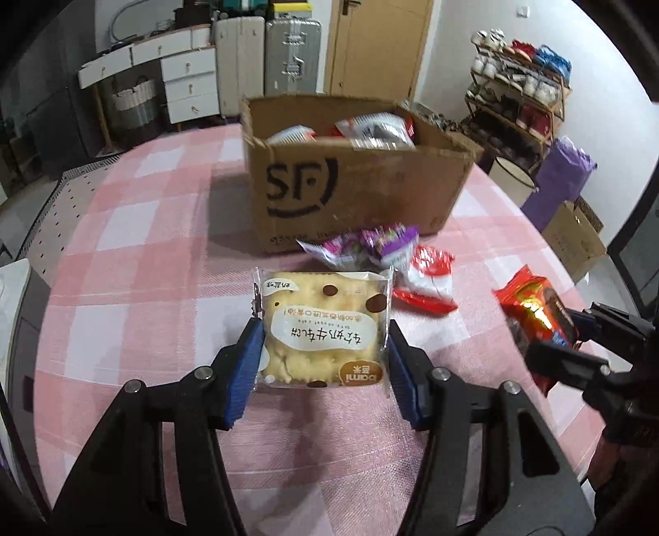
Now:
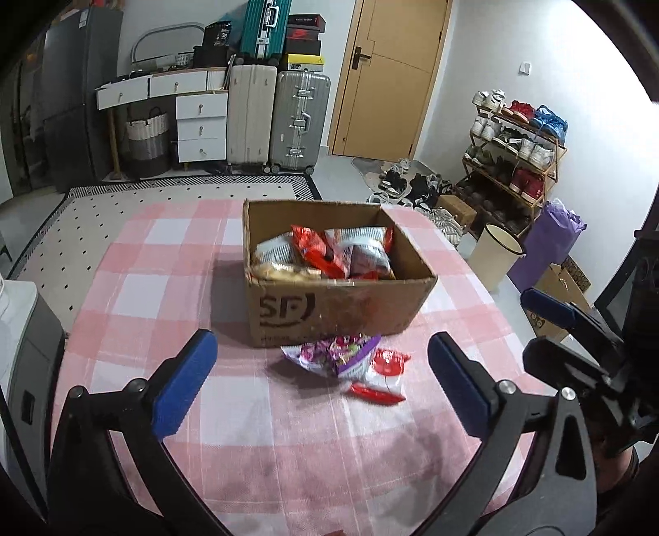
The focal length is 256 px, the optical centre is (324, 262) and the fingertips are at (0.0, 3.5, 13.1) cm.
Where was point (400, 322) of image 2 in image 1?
[436, 216]
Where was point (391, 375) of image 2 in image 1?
[439, 276]
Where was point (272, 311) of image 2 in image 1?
[283, 190]
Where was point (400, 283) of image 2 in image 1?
[437, 153]
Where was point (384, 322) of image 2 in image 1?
[419, 213]
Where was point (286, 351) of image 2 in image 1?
[304, 246]
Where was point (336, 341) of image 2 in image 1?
[368, 230]
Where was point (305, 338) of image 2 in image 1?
[327, 235]
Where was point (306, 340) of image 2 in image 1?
[329, 238]
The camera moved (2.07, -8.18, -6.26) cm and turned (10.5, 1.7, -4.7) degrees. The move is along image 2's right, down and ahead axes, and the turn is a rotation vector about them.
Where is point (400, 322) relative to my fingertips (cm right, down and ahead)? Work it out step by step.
Same point in image 1: (436, 216)
Lens distortion: too large to triangulate
Depth by eye ≈ 36.4 cm
Right of the camera ≈ 11.3 cm
Down from the camera ≈ 8.9 cm
From the fingertips = (right, down, depth) − fingertips = (11.3, 8.9, 36.4) − (0.0, 3.5, 13.1) = (11.3, 5.4, 23.3) cm
Would closing now pinch that exact spot? no
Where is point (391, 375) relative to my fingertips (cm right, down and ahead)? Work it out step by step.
Same point in image 1: (439, 276)
Lens distortion: too large to triangulate
Depth by eye ≈ 30.5 cm
Right of the camera ≈ 8.9 cm
Down from the camera ≈ 14.9 cm
From the fingertips = (right, down, depth) − fingertips = (8.9, 14.9, 30.5) − (0.0, 3.5, 13.1) = (8.9, 11.4, 17.4) cm
Would closing now pinch that exact spot? no
